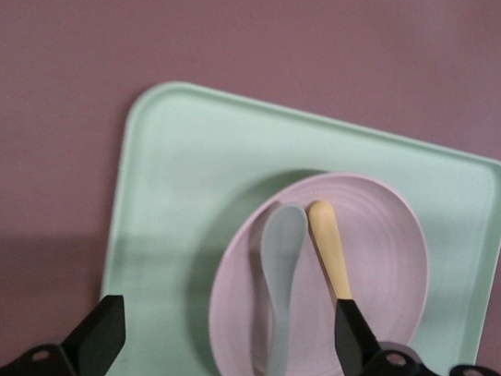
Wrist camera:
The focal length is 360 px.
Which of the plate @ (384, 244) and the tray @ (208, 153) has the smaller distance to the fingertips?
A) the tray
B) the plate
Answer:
A)
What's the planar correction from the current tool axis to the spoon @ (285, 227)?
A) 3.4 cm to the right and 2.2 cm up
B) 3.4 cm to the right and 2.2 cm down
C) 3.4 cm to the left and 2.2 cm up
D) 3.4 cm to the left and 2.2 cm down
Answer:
A)
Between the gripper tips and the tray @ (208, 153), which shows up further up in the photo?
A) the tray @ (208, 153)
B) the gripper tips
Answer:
A)
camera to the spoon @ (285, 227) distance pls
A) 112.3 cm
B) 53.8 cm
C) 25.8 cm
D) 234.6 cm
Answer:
C)
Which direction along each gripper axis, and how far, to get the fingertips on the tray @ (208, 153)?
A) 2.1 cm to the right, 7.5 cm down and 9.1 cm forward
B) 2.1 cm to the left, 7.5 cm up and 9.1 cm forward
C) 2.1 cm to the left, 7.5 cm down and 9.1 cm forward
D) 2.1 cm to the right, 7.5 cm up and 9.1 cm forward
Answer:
B)
